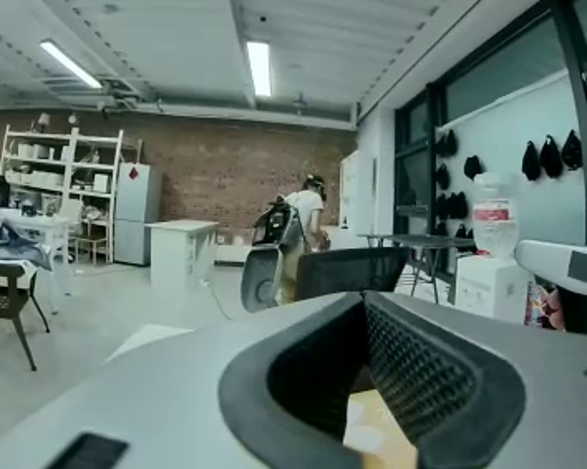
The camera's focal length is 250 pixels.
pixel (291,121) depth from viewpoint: 4.93 m.
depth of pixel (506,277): 1.12 m.
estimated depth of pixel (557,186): 1.17 m.
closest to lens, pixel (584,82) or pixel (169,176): Pixel (584,82).
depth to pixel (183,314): 3.08 m.
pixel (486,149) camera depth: 1.91 m.
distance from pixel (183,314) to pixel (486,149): 3.85 m.
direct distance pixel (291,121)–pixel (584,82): 4.87 m.
